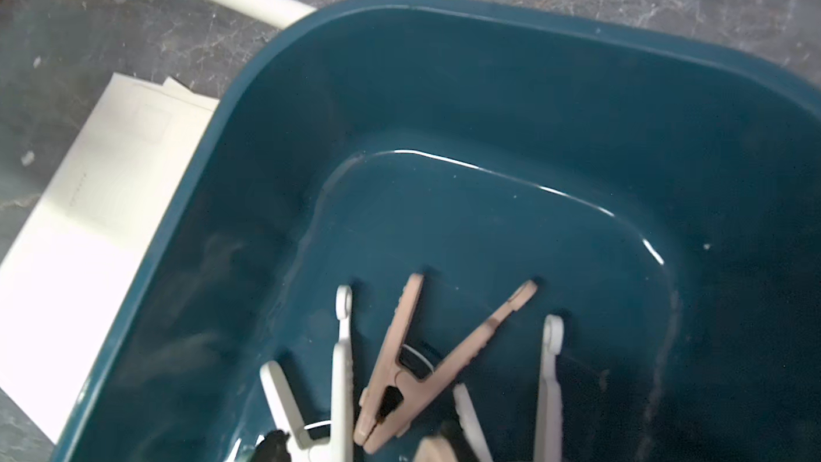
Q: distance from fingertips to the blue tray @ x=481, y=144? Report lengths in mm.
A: 115 mm
